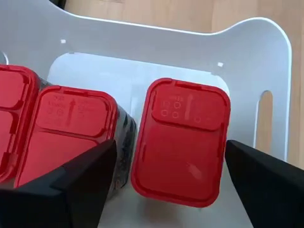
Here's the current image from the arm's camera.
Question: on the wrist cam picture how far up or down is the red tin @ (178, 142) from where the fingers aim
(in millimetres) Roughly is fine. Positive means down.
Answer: -6

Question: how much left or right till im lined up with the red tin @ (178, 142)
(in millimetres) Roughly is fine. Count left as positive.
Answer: -4

